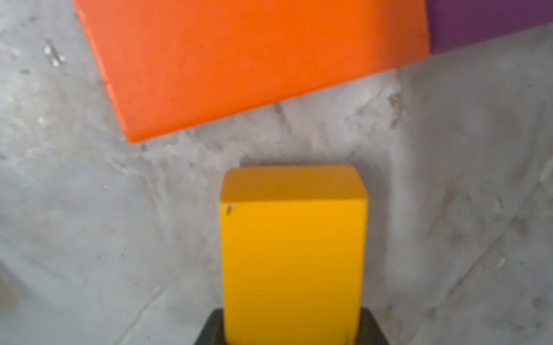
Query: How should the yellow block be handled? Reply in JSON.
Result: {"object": "yellow block", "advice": "Grip it evenly on two opposite sides and set it down gently."}
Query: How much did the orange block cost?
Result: I can't tell the orange block's price from a photo.
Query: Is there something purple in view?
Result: Yes, part of a purple object is visible in the top right corner.
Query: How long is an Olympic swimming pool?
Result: 50 metres
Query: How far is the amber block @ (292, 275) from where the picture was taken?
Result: About 79 millimetres
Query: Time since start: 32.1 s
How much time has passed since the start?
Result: 32.1 s
